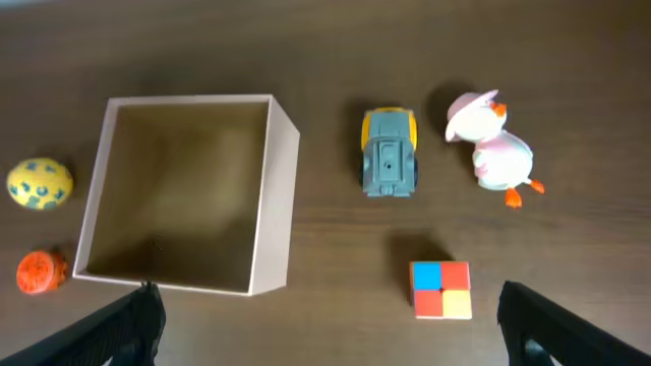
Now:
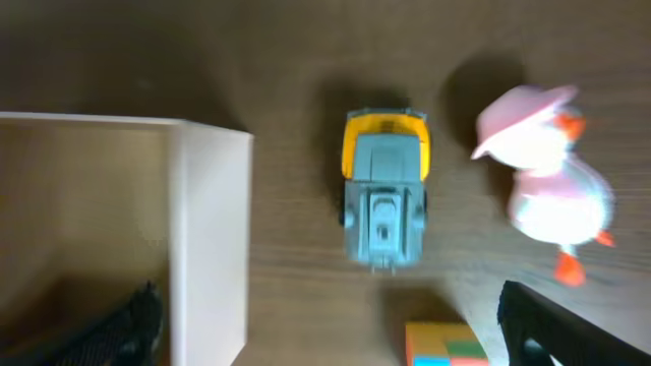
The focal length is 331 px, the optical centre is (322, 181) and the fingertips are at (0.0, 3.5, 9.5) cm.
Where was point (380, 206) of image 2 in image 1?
[385, 148]
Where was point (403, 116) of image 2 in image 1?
[399, 108]
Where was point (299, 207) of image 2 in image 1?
[330, 179]
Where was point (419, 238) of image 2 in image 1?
[412, 174]
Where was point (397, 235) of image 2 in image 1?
[396, 166]
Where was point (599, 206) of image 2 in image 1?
[525, 157]
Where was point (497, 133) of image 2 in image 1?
[456, 114]
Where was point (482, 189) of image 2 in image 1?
[455, 165]
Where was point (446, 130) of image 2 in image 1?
[428, 127]
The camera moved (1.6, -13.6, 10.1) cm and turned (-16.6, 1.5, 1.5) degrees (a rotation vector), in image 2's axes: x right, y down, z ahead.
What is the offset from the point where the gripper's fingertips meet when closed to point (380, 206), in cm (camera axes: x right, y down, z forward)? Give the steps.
Match in image 1: (385, 148)
Lens distortion: small
With the camera's turn undone = (385, 148) rotated by (16.6, -1.5, -1.5) degrees = (378, 44)
Disparity in y = 44 - 206 = -162 px
Pixels from centre = 44 - 181 = -137 px
Depth = (focal length · move down - pixels from centre · move ahead) / disparity = (331 · (-13.6) - (-137) · 10.1) / (-162) = (-4501.6 - (-1383.7)) / (-162) = -3117.9 / (-162) = 19.2 cm
Right of the camera = (x - centre x) · depth / focal length = (380 - 322) · 19.2 / 331 = 3.4 cm
Down from the camera = (y - centre y) · depth / focal length = (206 - 181) · 19.2 / 331 = 1.5 cm
From the fingertips = (right, down, depth) - fingertips = (3.4, 1.5, 19.2) - (0.0, 3.5, 9.5) = (3.4, -2.0, 9.7) cm
If I closed now, would that point be between the fingertips? no
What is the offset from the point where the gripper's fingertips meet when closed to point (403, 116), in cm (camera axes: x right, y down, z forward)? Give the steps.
Match in image 1: (399, 108)
Lens distortion: small
With the camera's turn undone = (399, 108) rotated by (16.6, -1.5, -1.5) degrees = (395, -4)
Disparity in y = -4 - 116 = -120 px
Pixels from centre = -4 - 181 = -185 px
Depth = (focal length · move down - pixels from centre · move ahead) / disparity = (331 · (-13.6) - (-185) · 10.1) / (-120) = (-4501.6 - (-1868.5)) / (-120) = -2633.1 / (-120) = 21.9 cm
Right of the camera = (x - centre x) · depth / focal length = (403 - 322) · 21.9 / 331 = 5.4 cm
Down from the camera = (y - centre y) · depth / focal length = (116 - 181) · 21.9 / 331 = -4.3 cm
From the fingertips = (right, down, depth) - fingertips = (5.4, -4.3, 21.9) - (0.0, 3.5, 9.5) = (5.4, -7.8, 12.4) cm
If I closed now, would that point be between the fingertips? no
